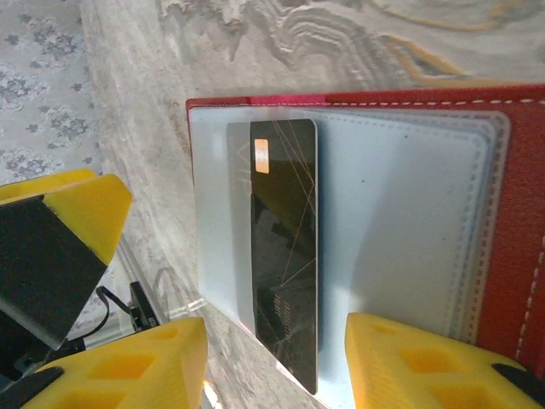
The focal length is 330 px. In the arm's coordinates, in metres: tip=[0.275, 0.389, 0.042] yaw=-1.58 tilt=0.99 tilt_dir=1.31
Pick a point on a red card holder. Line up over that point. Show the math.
Red card holder: pixel (512, 319)
Going straight down, the gripper lands at: (329, 308)
Error right in the image ≈ 0.047 m
Error up in the image ≈ 0.019 m (measured parallel to the ground, though from here the point appears below the landing spot)
Image right, in the arm's axes = (cos(yaw), sin(yaw)) = (cos(-1.58), sin(-1.58)) = (-0.009, -1.000)
Image up, in the arm's axes = (-sin(yaw), cos(yaw)) = (1.000, -0.009)
Move = error right * image right + error up * image up = 0.047 * (-0.009, -1.000) + 0.019 * (1.000, -0.009) = (0.019, -0.047) m
Target = tip + move = (0.275, 0.389) + (0.019, -0.047) = (0.294, 0.342) m
Length of the move = sqrt(0.019^2 + (-0.047)^2) = 0.051 m
Already lined up (within 0.02 m)? 0.051 >= 0.02, so no
